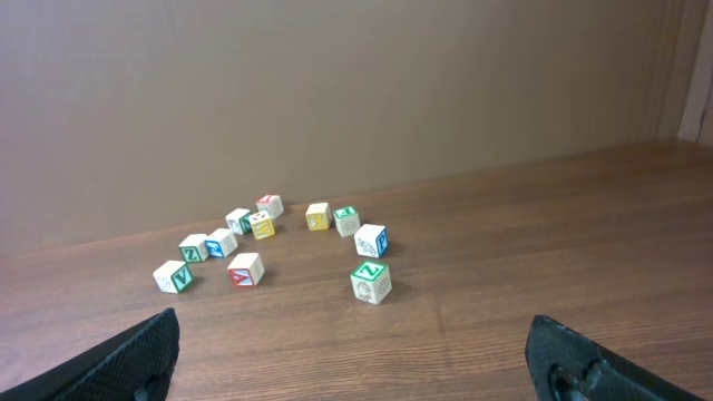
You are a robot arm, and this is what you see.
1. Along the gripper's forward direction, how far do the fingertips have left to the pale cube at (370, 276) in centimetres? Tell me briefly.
Approximately 23.5 centimeters.
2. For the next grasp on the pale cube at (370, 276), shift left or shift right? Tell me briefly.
The pale cube at (370, 276)? right.
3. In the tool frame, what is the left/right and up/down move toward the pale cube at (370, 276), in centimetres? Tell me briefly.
Move 1.6 centimeters to the right and 15.7 centimeters down.
